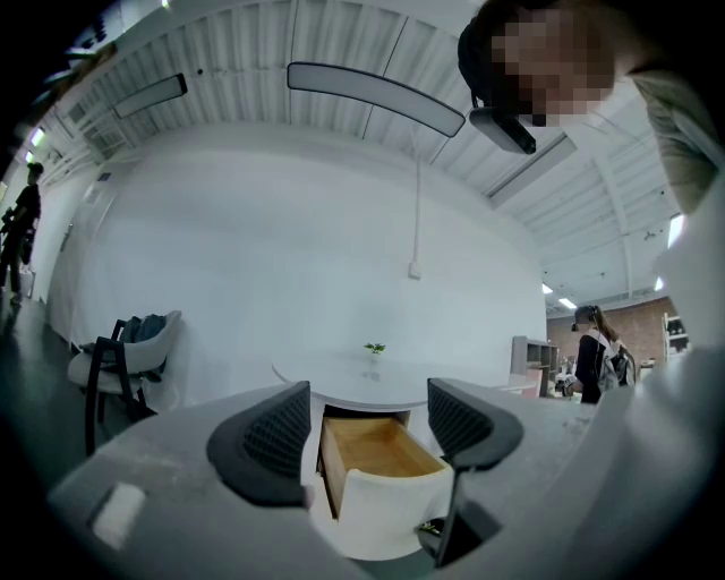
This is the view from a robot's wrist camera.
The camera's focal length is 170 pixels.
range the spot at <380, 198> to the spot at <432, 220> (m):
0.432
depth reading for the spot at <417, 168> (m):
1.314
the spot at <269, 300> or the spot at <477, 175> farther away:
spot at <477, 175>
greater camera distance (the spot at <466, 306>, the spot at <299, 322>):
spot at <466, 306>
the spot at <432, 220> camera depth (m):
1.210
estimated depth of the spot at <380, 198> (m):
1.118
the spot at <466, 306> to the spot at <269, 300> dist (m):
1.255
